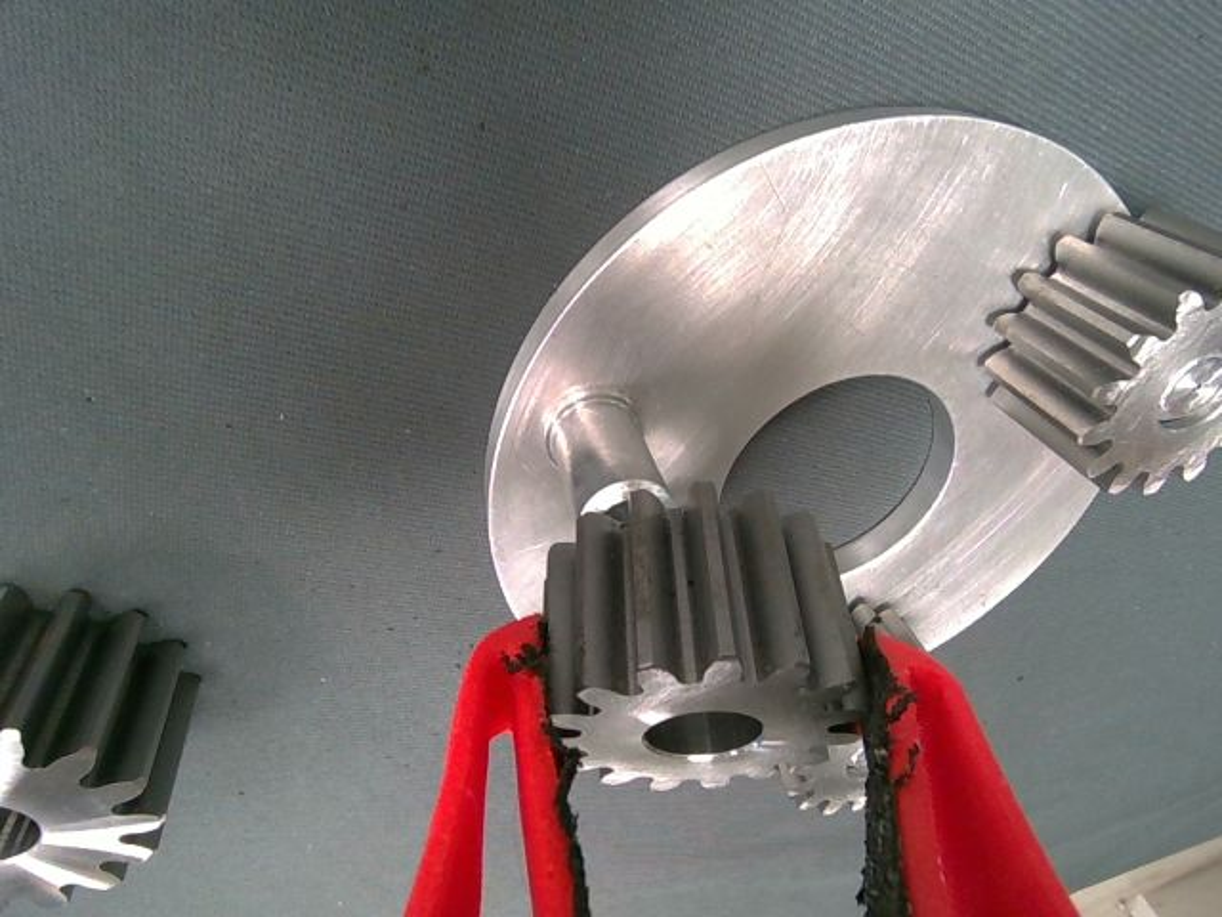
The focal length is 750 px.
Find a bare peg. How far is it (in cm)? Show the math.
Position in the image: (602, 440)
Opposite edges: (560, 469), (643, 435)
Span in pixels = √((643 − 560)² + (469 − 435)²) = 90 px
Real span ≈ 1.5 cm
Depth = focal length × real span / span in pixels = 750 × 1.5 / 90 = 12.5 cm
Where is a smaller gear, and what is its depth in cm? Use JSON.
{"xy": [695, 640], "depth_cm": 8.2}
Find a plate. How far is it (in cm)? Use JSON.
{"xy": [802, 251], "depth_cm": 11.7}
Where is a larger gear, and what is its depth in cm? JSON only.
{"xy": [79, 746], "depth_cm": 11.1}
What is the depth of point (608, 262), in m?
0.11
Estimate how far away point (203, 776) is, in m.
0.16
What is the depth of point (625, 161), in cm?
11.0
